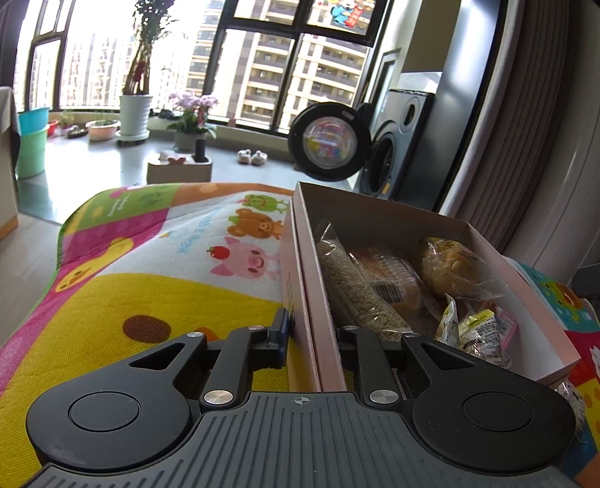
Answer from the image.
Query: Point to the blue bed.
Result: No blue bed in view, so I can't say.
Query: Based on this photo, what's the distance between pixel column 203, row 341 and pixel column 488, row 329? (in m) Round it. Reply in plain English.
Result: The Euclidean distance from pixel column 203, row 341 to pixel column 488, row 329 measures 0.17 meters.
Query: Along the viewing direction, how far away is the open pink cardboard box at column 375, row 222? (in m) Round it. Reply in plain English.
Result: From the viewpoint of this photo, the open pink cardboard box at column 375, row 222 is 0.25 meters away.
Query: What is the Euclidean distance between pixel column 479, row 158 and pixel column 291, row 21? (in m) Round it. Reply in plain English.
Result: The distance of pixel column 479, row 158 from pixel column 291, row 21 is about 2.09 meters.
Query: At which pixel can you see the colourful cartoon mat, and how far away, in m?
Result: column 158, row 300, 0.17 meters
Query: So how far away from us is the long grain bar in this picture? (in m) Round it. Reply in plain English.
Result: The range from the camera to the long grain bar is 0.17 meters.
